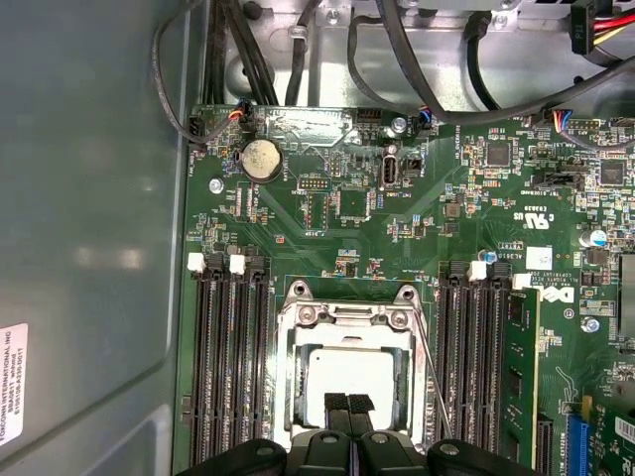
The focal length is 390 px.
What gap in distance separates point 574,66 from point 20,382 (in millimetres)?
284

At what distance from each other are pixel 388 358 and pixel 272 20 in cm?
20.0

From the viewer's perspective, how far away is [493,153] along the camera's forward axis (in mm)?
202

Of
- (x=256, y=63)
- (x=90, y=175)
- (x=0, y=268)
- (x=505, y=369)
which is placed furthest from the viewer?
(x=256, y=63)

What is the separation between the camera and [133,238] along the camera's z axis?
0.162 metres

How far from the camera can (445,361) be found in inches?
7.77

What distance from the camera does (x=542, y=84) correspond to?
0.711ft

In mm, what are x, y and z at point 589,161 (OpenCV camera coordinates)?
(141, -43, 201)

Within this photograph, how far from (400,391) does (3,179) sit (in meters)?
0.181

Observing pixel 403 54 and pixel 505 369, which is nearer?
pixel 403 54

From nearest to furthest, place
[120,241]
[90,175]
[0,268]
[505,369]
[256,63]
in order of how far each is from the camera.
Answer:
[0,268], [90,175], [120,241], [505,369], [256,63]

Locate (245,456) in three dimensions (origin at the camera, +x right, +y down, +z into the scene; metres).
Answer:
(-0.018, 0.053, 0.097)

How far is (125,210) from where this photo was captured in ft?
0.509

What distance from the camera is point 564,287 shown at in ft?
0.653

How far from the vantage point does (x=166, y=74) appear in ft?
0.604

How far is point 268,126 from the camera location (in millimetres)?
208

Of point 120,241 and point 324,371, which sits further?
point 324,371

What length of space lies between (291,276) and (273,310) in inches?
0.79

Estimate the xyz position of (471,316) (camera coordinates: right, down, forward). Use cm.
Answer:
(7.8, 3.7, 19.7)

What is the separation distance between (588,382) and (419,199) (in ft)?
0.414

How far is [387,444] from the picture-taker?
0.104 m

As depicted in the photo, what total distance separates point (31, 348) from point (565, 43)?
28.2 centimetres

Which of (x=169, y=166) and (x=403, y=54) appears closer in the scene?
(x=403, y=54)
